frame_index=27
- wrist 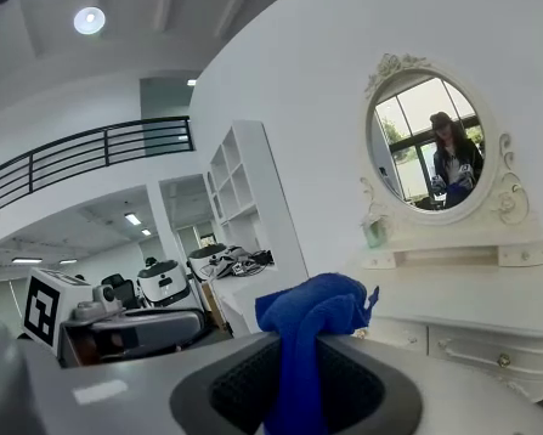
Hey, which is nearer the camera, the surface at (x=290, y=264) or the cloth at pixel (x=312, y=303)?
The cloth at pixel (x=312, y=303).
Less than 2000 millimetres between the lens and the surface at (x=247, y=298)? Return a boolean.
True
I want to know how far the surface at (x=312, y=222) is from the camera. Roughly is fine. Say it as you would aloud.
One thousand two hundred six millimetres.
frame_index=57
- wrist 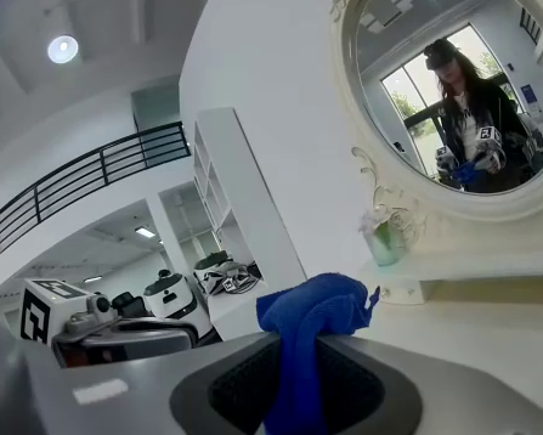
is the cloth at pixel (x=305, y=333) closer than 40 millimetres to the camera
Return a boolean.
False
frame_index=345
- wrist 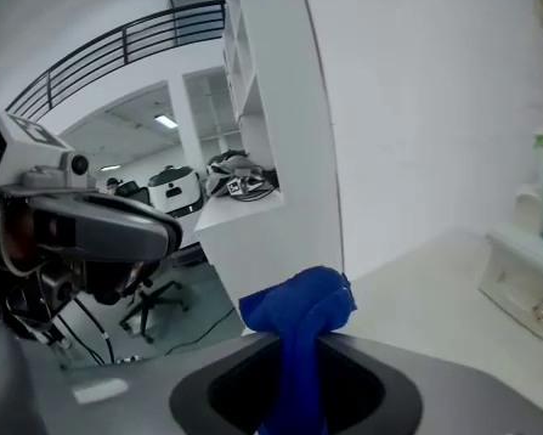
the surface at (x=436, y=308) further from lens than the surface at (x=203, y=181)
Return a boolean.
False
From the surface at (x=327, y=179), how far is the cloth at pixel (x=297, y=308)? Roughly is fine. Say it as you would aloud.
Six hundred ninety-nine millimetres.
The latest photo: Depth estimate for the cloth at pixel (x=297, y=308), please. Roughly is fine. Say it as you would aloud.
Ninety-nine millimetres.
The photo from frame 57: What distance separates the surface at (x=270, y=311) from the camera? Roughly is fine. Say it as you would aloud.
One hundred eight millimetres.
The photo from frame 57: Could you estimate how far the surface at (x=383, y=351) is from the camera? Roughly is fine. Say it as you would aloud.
Sixty millimetres.
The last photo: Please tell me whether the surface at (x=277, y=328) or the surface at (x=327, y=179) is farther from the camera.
The surface at (x=327, y=179).
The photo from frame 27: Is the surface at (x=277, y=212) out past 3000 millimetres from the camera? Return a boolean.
False
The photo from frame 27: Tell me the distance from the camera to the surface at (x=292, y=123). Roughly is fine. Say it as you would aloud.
One thousand one hundred forty-two millimetres.
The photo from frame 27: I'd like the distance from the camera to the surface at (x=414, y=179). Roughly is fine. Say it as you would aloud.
Six hundred twenty millimetres.
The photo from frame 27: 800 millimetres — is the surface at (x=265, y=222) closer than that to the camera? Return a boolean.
False
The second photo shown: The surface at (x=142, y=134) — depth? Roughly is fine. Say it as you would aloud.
Three thousand eighty-eight millimetres.
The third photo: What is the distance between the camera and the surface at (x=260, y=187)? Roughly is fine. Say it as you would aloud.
Nine hundred eighty-four millimetres.
